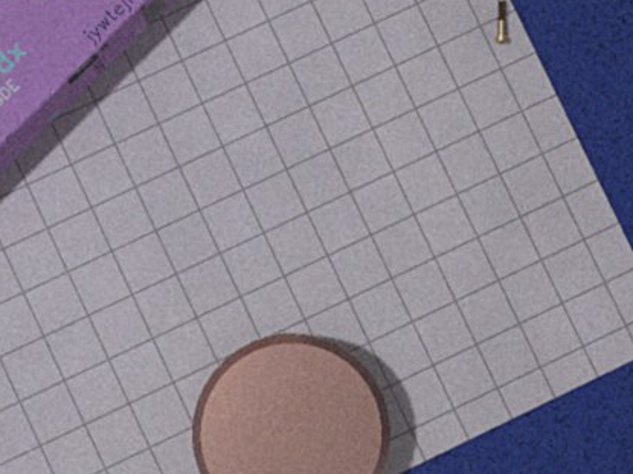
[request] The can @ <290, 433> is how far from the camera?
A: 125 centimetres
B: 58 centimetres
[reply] B: 58 centimetres
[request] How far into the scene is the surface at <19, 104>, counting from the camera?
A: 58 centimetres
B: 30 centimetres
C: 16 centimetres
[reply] A: 58 centimetres
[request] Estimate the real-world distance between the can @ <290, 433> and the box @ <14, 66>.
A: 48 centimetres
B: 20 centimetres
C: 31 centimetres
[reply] B: 20 centimetres
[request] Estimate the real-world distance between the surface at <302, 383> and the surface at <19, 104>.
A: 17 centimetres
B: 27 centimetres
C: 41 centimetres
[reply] A: 17 centimetres
